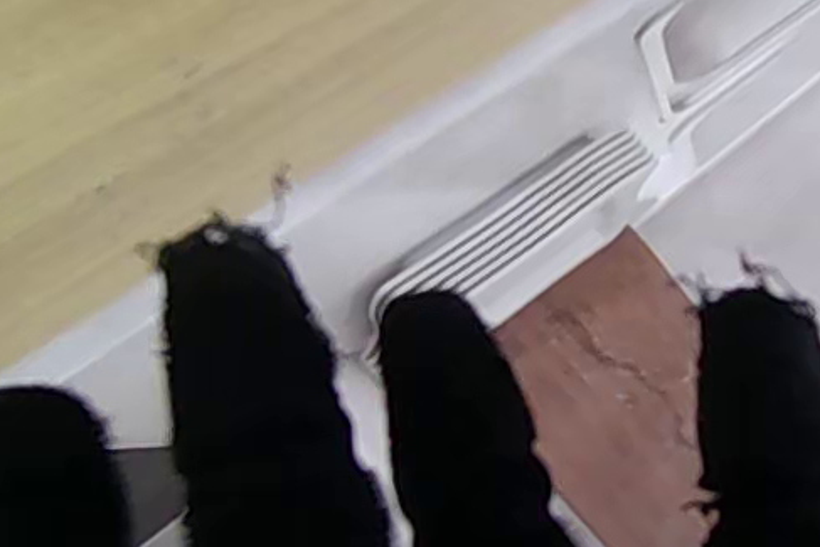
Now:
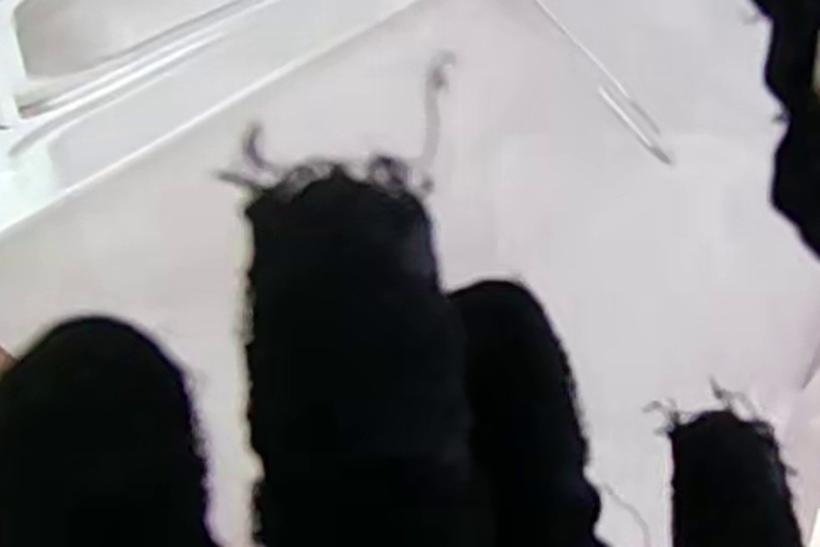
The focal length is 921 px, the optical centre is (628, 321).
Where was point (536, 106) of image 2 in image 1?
out of view
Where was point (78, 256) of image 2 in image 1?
[712, 215]
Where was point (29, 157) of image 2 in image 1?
[679, 142]
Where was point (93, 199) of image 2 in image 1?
[715, 172]
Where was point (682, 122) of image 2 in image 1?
out of view
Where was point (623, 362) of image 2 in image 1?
out of view
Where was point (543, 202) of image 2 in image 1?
out of view
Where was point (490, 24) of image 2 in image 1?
out of view
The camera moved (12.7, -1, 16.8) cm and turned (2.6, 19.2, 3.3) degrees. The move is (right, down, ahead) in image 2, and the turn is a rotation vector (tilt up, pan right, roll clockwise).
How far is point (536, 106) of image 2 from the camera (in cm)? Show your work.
Same point in image 1: out of view, so can't triangulate
Depth: about 78.2 cm
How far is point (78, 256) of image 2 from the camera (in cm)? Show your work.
Same point in image 1: (712, 215)
Lens distortion: small
Corrected for the turn = (712, 215) rotated by (-2.6, -19.2, -3.3) degrees = (394, 260)
Shift in x = 394 - 78 = 316 px
Pixels from centre = 394 - 628 = -234 px
Depth = (focal length * move right - pixels from centre * move ahead) / shift = (921 * 12.7 - (-234) * 16.8) / 316 = (11696.7 - (-3931.2)) / 316 = 15627.9 / 316 = 49.5 cm
